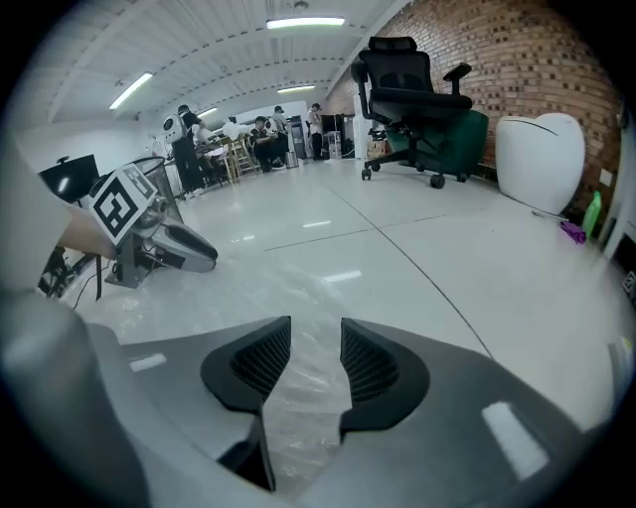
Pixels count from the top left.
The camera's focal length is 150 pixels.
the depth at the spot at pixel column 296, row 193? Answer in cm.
67.6 cm
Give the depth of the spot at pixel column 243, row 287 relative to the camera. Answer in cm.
21.5 cm
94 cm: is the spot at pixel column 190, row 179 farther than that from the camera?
yes
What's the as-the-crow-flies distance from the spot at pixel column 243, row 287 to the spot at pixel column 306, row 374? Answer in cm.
15.6 cm
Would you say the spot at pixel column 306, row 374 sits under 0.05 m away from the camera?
no
